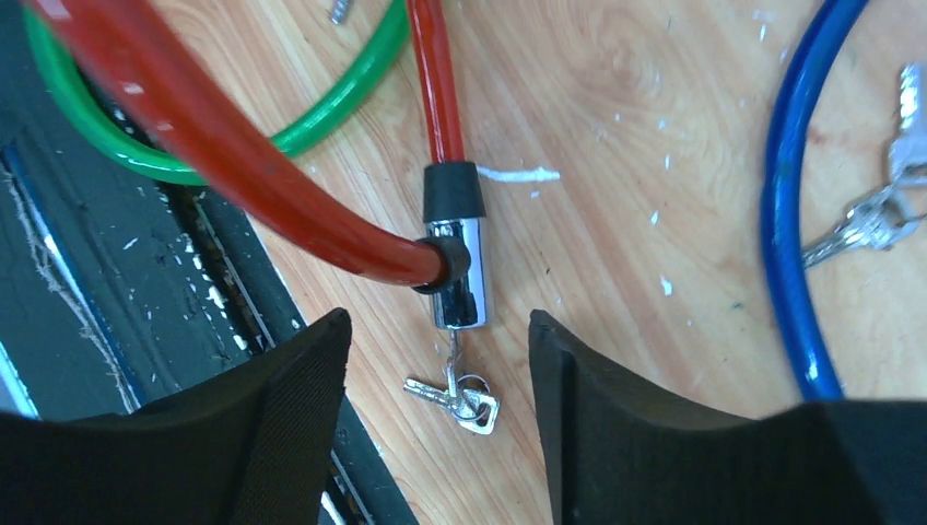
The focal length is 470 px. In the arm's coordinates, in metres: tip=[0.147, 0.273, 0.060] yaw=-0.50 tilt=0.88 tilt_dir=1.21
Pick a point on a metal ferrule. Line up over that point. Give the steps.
Metal ferrule: at (461, 303)
Where the gripper would land: (451, 315)
Offset right in the picture ≈ 0.003 m
Offset up in the picture ≈ 0.004 m
Picture right, in the arm's axes = (cos(yaw), sin(yaw)) = (cos(-0.50), sin(-0.50)) = (0.878, -0.479)
Picture up, in the arm's axes = (-sin(yaw), cos(yaw)) = (0.479, 0.878)
Move = offset right × picture right + offset up × picture up = 0.003 × (0.878, -0.479) + 0.004 × (0.479, 0.878) = (0.005, 0.002) m
Target = tip + move = (0.147, 0.273) + (0.005, 0.002) = (0.152, 0.275) m
Distance to move = √(0.005² + 0.002²) = 0.005 m
Lined up before the move (within 0.02 m)? 0.005 < 0.02, so yes
